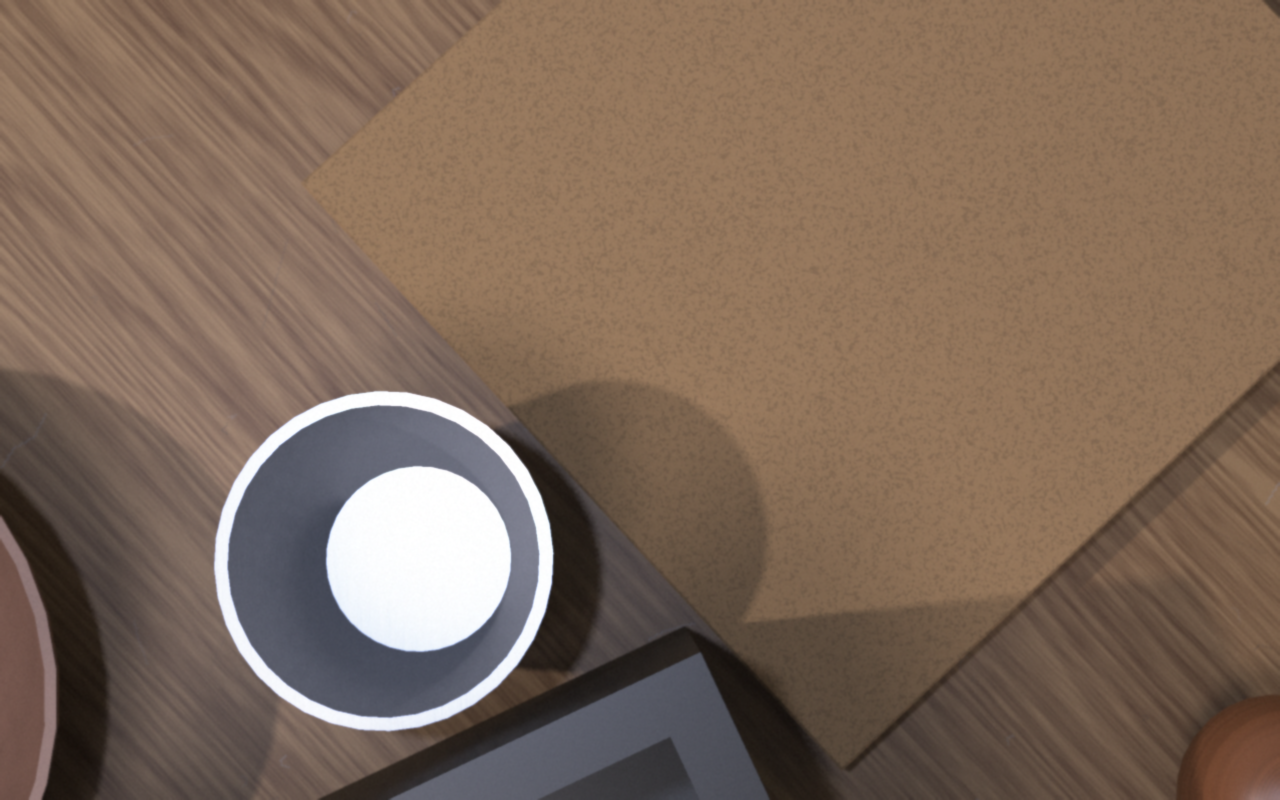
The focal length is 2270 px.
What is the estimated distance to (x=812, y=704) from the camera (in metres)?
0.636

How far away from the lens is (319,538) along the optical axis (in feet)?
2.123

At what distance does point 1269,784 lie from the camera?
0.603 m

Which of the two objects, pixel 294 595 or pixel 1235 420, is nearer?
pixel 294 595

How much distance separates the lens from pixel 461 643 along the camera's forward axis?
649mm

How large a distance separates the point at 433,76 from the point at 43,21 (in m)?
0.122

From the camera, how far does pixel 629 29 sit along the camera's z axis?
2.127 feet

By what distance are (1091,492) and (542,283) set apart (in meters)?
0.166

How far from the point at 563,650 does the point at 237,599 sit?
121 millimetres

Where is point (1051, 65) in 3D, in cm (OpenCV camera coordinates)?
(11.8, -9.6, 64.8)

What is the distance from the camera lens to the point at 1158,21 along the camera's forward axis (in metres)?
0.648

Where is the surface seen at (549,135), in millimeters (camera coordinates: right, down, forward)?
(-26, -75, 646)

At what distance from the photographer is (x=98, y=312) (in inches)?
26.21

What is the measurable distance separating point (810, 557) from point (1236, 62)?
0.613 ft

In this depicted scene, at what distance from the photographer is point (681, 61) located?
64.8 cm

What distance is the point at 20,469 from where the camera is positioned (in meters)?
0.663

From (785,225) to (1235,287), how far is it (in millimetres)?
129

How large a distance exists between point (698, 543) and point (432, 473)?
3.21 inches

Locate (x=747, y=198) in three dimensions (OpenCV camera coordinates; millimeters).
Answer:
(31, -57, 645)
